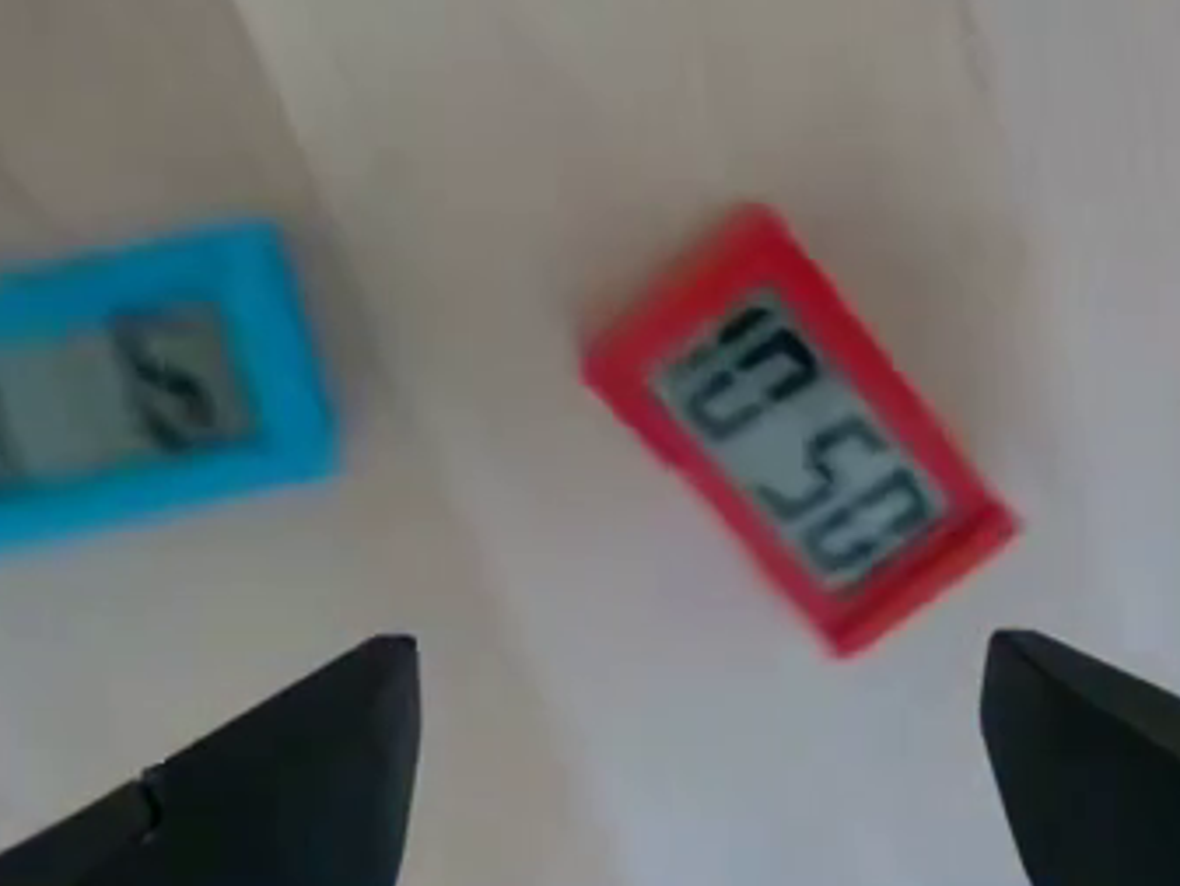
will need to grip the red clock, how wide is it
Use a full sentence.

Edge to edge, the red clock spans 1.3 inches.

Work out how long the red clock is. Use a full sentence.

Along its longest axis, the red clock measures 2.5 inches.

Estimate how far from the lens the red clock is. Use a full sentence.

The estimated depth of the red clock from the camera is 6.4 inches.

